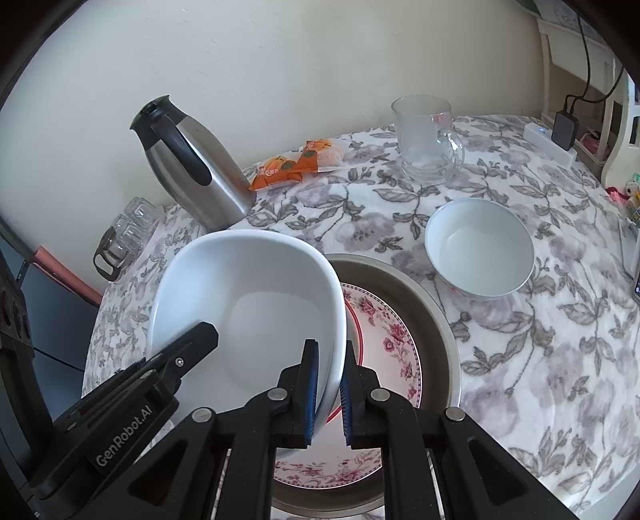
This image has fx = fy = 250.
Question: What's the depth of the surface at [418, 230] in this frame? Tell me briefly.
Answer: Somewhere near 11.2 in.

Question: Quick one: depth of the surface at [249, 85]? Tell me briefly.
Answer: Approximately 14.8 in.

Question: Please tell me the depth of the surface at [375, 134] as seen from the camera. Tell me briefly.
Answer: Maybe 16.6 in.

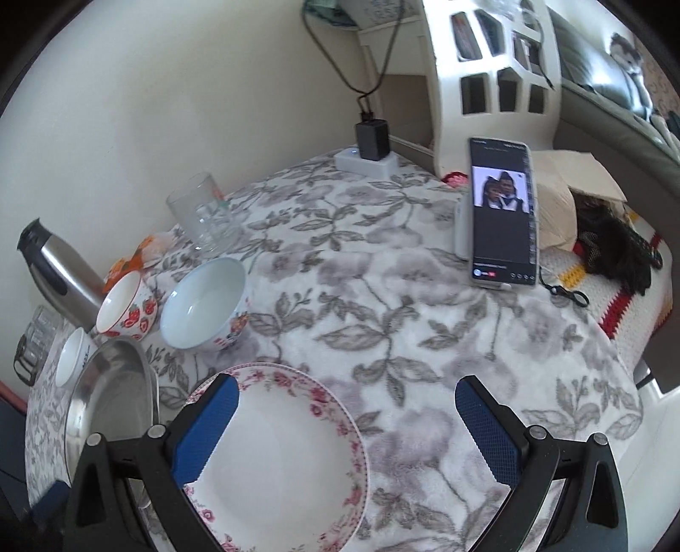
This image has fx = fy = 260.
Question: What's the depth of the surface at [438, 358] in this frame? Tell me briefly.
Answer: Somewhere near 8.1 in.

Question: Quick one: depth of the surface at [516, 235]? Tell me briefly.
Answer: Approximately 8.4 in.

Question: Please tell me the depth of the surface at [440, 459] as seen from the camera. Tell me briefly.
Answer: Maybe 6.2 in.

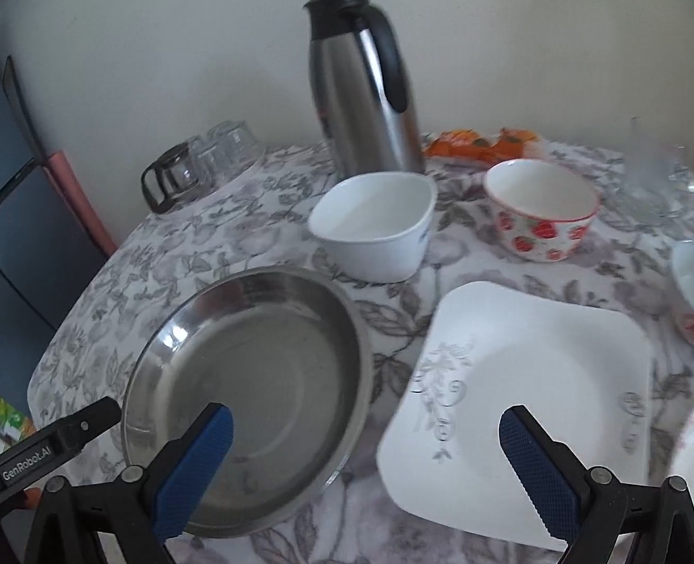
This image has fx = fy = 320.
Question: What's the depth of the surface at [363, 307] in this frame? Tell me briefly.
Answer: Somewhere near 11.0 in.

Question: Quick one: depth of the surface at [401, 274]? Tell me briefly.
Answer: Approximately 11.1 in.

Question: Please tell me the depth of the surface at [441, 148] as seen from the camera. Tell me briefly.
Answer: Maybe 15.6 in.

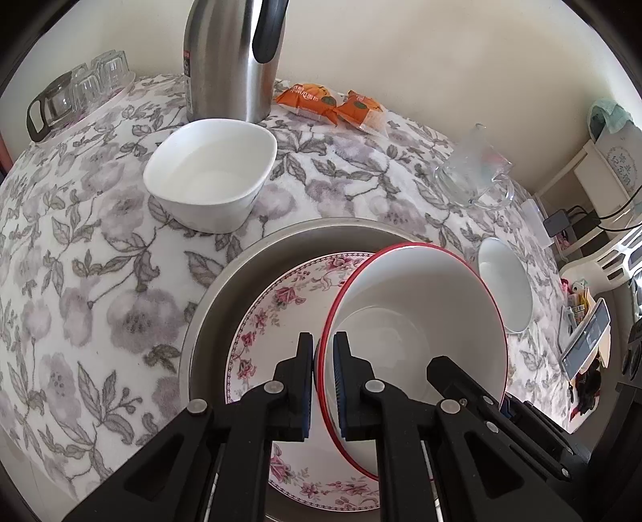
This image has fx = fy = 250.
Question: What's the depth of the surface at [154, 328] in this frame? Tell me briefly.
Answer: Somewhere near 6.6 in.

Question: Quick one: depth of the surface at [299, 275]? Tell me briefly.
Answer: Approximately 6.3 in.

Question: Please tell me the depth of the surface at [193, 239] as seen from the camera. Tell me briefly.
Answer: Maybe 8.1 in.

